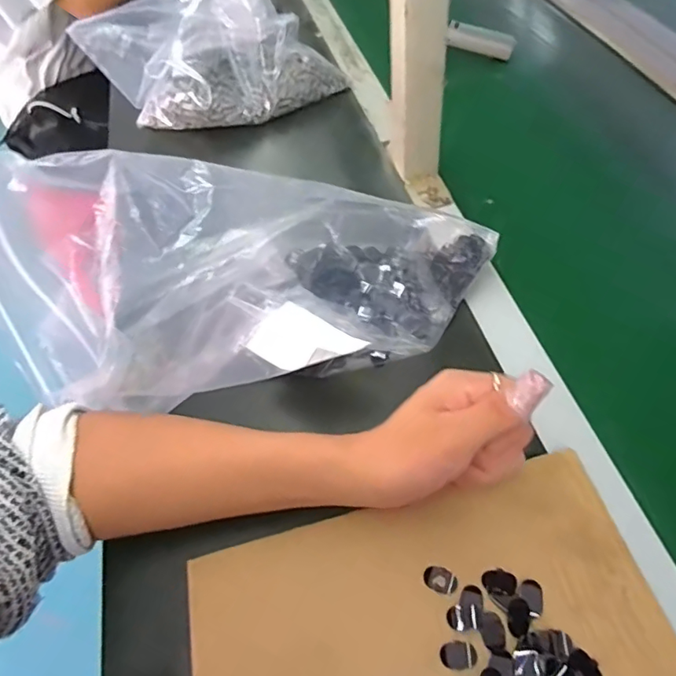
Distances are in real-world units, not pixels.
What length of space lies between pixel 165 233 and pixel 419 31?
0.270 metres

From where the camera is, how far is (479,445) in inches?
11.40

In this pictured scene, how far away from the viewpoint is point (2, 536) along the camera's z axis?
0.286m

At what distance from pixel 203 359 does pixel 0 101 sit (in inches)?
35.07

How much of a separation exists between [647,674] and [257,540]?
23.2 centimetres

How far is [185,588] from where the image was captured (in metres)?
0.337

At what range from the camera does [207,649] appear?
31.2 centimetres

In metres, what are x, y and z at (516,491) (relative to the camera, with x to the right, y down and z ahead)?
(0.114, 0.098, 0.332)

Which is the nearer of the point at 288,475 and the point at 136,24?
the point at 288,475

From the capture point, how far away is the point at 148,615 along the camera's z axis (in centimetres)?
33.1

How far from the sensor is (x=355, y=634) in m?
0.309

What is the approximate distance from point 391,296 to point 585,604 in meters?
0.261

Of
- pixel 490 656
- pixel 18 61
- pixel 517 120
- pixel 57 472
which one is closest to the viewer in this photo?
pixel 490 656

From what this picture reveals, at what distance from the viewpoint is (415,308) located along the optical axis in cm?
43.7

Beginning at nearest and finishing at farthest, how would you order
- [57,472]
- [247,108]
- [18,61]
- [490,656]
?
1. [490,656]
2. [57,472]
3. [247,108]
4. [18,61]

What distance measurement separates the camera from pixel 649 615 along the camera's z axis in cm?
29.1

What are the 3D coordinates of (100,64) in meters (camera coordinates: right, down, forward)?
(-0.312, -0.361, 0.707)

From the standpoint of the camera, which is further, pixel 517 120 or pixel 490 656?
pixel 517 120

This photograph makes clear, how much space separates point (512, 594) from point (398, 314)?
22.2 cm

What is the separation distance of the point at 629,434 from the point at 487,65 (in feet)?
1.712

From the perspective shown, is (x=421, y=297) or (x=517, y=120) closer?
(x=421, y=297)

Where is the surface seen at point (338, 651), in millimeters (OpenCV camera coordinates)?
(1, 182, 307)

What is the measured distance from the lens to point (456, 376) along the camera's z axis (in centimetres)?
31.1
